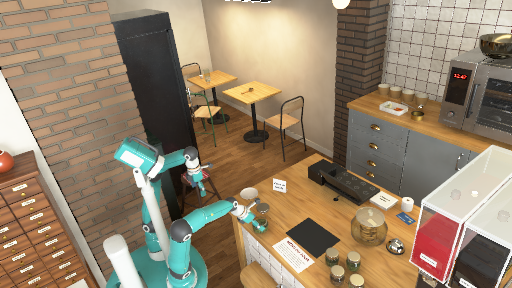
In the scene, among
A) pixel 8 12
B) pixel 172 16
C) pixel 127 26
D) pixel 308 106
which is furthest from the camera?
pixel 172 16

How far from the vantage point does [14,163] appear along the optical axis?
1.877 m

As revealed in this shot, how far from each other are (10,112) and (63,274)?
43.17 inches

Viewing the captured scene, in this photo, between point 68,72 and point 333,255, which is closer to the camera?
point 333,255

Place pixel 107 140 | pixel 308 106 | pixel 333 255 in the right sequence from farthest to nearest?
pixel 308 106 → pixel 107 140 → pixel 333 255

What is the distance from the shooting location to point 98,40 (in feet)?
6.726

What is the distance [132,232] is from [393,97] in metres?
2.600

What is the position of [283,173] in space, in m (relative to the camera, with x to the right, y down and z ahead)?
(0.181, 0.194, 2.126)

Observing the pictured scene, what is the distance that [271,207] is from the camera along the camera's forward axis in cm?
185.0

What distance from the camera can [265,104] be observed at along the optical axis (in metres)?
5.127

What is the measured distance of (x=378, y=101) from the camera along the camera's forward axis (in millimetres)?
2957

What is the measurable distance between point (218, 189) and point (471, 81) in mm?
2758

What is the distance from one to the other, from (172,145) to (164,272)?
194.2 centimetres

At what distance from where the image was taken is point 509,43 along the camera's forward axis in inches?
77.44

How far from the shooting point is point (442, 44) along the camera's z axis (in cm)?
264.4

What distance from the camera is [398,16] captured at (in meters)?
2.857

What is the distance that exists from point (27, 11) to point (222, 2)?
3663 mm

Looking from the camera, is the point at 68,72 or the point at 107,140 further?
the point at 107,140

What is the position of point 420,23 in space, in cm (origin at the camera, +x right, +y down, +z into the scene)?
(138.9, -101.7, 272.5)

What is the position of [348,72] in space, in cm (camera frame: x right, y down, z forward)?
(91.4, -70.7, 319.1)

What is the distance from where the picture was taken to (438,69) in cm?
274.3

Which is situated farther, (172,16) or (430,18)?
(172,16)

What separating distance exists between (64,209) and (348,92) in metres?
2.695
